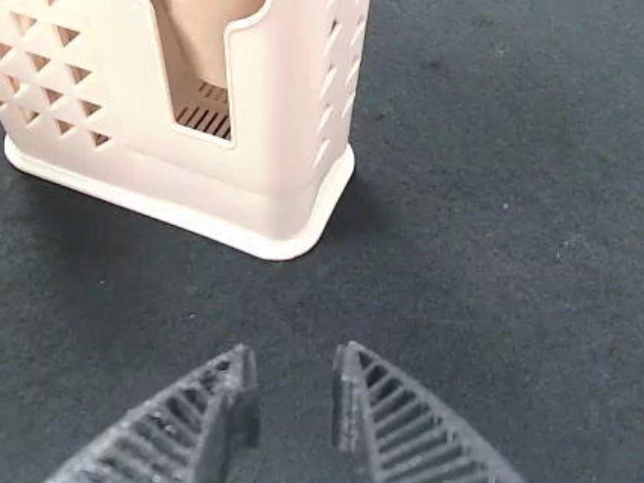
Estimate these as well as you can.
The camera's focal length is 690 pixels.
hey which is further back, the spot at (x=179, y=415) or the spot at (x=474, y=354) The spot at (x=474, y=354) is further.
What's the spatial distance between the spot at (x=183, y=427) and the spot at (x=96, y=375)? They're about 13.2 cm apart.
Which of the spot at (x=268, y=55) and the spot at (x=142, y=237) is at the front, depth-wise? Looks like the spot at (x=268, y=55).
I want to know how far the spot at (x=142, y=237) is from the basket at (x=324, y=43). My estimate is 10.2 cm.
